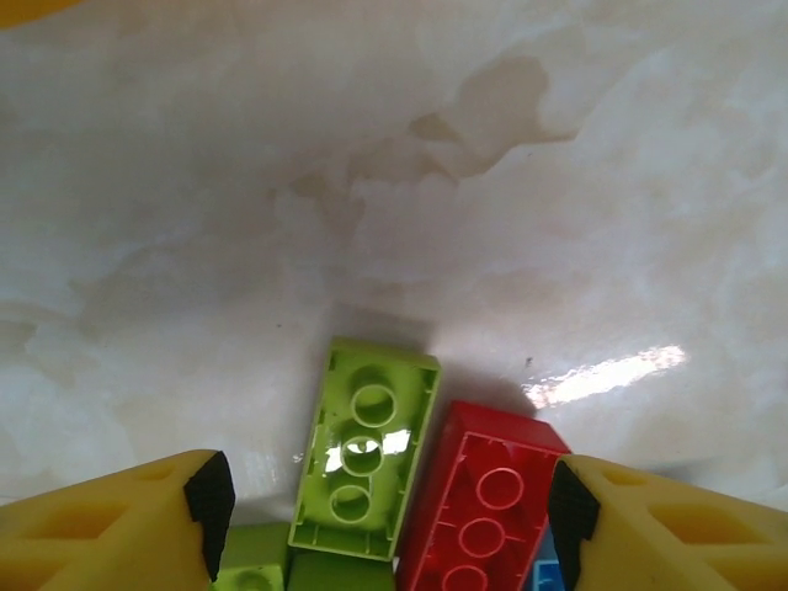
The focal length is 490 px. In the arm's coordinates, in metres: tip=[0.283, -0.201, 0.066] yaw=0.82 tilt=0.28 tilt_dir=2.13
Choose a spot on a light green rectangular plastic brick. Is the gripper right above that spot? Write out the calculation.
Light green rectangular plastic brick: pixel (318, 571)
Spot straight below the gripper: (378, 393)
Offset right in the picture ≈ -0.018 m
Offset up in the picture ≈ -0.057 m
Picture right, in the arm's axes = (cos(yaw), sin(yaw)) = (cos(0.82), sin(0.82)) = (0.682, 0.731)
Picture up, in the arm's axes = (-sin(yaw), cos(yaw)) = (-0.731, 0.682)
Move = offset right * picture right + offset up * picture up = -0.018 * (0.682, 0.731) + (-0.057) * (-0.731, 0.682) = (0.029, -0.052) m
New position = tip + move = (0.283, -0.201) + (0.029, -0.052) = (0.312, -0.253) m
Length of the move = sqrt(0.029^2 + (-0.052)^2) = 0.060 m
Lined up (within 0.02 m)? 0.060 >= 0.02, so no
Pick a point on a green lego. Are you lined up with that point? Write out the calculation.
Green lego: pixel (373, 411)
Spot straight below the gripper: (378, 393)
Offset right in the picture ≈ -0.002 m
Offset up in the picture ≈ -0.007 m
Picture right, in the arm's axes = (cos(yaw), sin(yaw)) = (cos(0.82), sin(0.82)) = (0.682, 0.731)
Picture up, in the arm's axes = (-sin(yaw), cos(yaw)) = (-0.731, 0.682)
Move = offset right * picture right + offset up * picture up = -0.002 * (0.682, 0.731) + (-0.007) * (-0.731, 0.682) = (0.004, -0.006) m
New position = tip + move = (0.283, -0.201) + (0.004, -0.006) = (0.287, -0.207) m
Length of the move = sqrt(0.004^2 + (-0.006)^2) = 0.007 m
Lined up (within 0.02 m)? 0.007 < 0.02, so yes
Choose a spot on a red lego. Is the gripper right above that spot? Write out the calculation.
Red lego: pixel (477, 522)
Spot straight below the gripper: (378, 393)
Offset right in the picture ≈ 0.028 m
Offset up in the picture ≈ -0.037 m
Picture right, in the arm's axes = (cos(yaw), sin(yaw)) = (cos(0.82), sin(0.82)) = (0.682, 0.731)
Picture up, in the arm's axes = (-sin(yaw), cos(yaw)) = (-0.731, 0.682)
Move = offset right * picture right + offset up * picture up = 0.028 * (0.682, 0.731) + (-0.037) * (-0.731, 0.682) = (0.046, -0.005) m
New position = tip + move = (0.283, -0.201) + (0.046, -0.005) = (0.329, -0.206) m
Length of the move = sqrt(0.046^2 + (-0.005)^2) = 0.046 m
Lined up (within 0.02 m)? 0.046 >= 0.02, so no
